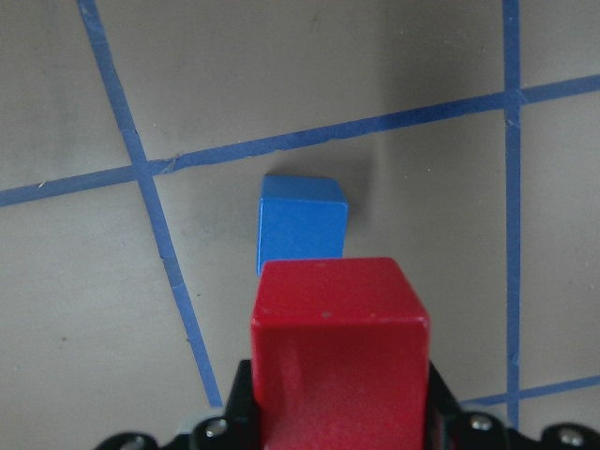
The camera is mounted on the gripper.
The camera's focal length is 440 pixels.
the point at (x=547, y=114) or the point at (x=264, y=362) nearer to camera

point at (x=264, y=362)

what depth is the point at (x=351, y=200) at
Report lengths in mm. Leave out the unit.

289

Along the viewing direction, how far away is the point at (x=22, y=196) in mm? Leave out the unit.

278

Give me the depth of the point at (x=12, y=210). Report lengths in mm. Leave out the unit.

281

